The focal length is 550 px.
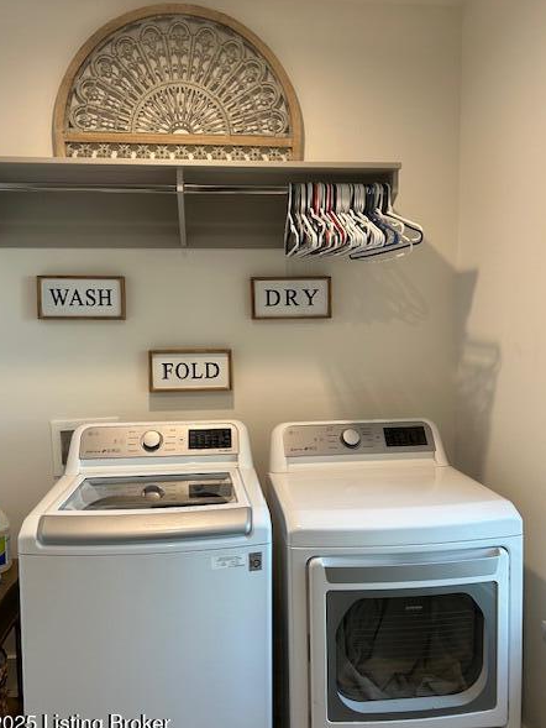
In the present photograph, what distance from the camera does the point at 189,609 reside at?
52.4 inches

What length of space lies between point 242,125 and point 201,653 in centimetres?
169

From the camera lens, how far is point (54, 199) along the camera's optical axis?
76.8 inches

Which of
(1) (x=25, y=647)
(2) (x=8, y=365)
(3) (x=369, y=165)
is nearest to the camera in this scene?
(1) (x=25, y=647)

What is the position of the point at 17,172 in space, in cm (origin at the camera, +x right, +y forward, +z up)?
(-83, 176, 62)

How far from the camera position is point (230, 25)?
1935 mm

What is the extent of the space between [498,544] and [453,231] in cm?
120

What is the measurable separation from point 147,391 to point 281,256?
2.32ft

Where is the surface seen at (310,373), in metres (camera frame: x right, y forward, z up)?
(0.14, 2.10, -0.04)

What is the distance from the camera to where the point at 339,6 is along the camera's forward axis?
2001 millimetres

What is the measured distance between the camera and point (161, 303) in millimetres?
2020

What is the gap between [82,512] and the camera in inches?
54.0

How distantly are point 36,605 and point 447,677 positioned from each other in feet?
3.59

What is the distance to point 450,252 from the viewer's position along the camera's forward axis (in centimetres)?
212

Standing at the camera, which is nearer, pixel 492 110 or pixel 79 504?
pixel 79 504

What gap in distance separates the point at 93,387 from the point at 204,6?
1423 mm

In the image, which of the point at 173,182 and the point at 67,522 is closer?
the point at 67,522

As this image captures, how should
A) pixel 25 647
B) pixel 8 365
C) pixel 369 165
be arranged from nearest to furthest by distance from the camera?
pixel 25 647 < pixel 369 165 < pixel 8 365

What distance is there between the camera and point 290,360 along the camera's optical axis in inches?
82.2

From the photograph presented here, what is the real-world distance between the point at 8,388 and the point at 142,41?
1329mm

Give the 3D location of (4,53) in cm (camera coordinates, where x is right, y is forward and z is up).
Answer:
(-94, 189, 108)

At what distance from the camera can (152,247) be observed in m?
2.00

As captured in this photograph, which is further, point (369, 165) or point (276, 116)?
point (276, 116)
